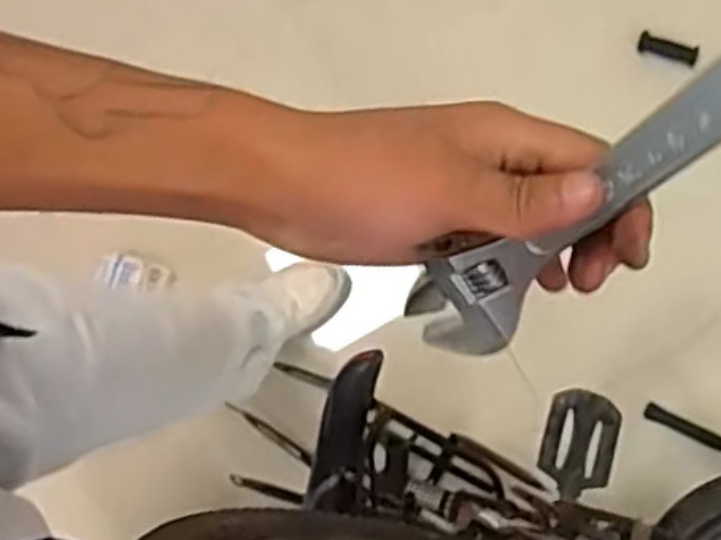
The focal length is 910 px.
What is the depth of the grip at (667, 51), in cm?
144.6
